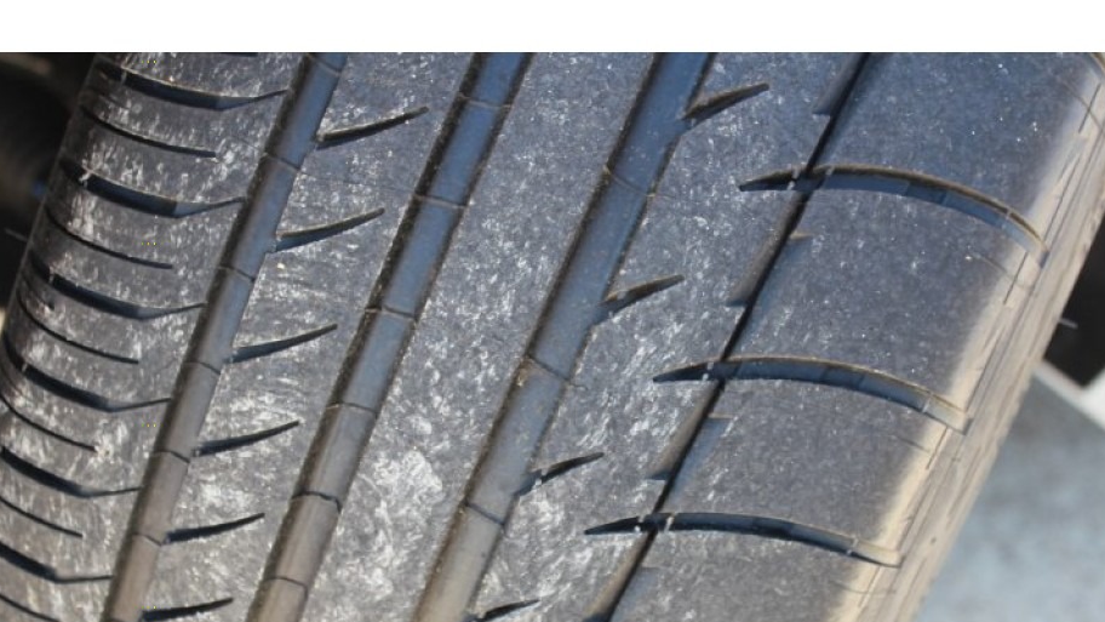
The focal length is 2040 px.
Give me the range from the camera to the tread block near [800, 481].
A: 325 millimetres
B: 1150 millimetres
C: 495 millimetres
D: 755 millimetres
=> C
